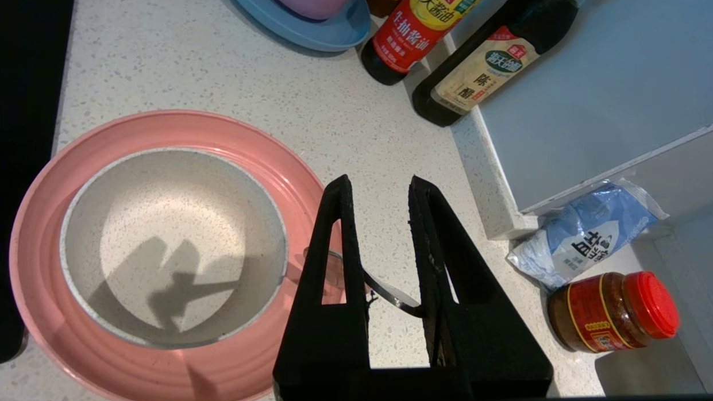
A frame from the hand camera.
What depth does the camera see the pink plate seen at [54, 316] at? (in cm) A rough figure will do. About 19 cm.
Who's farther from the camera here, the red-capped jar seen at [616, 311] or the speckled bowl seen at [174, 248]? The red-capped jar.
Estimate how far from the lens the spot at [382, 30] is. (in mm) About 438 mm.
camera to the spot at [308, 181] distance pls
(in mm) About 320 mm.
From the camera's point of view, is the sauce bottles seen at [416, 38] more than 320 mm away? Yep.
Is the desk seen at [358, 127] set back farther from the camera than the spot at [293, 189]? Yep.
